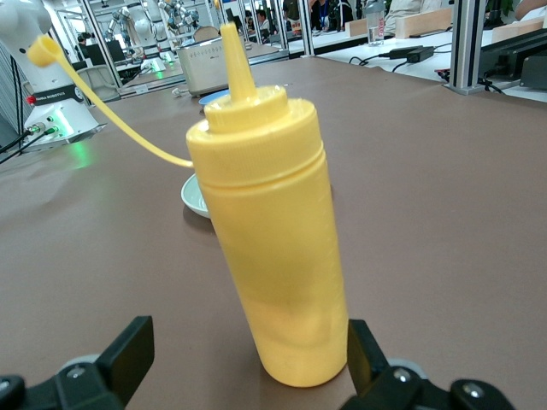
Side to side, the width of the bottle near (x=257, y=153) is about 6 cm.
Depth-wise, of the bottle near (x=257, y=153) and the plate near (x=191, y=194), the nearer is the bottle.
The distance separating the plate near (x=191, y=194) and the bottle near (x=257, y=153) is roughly 34 cm.
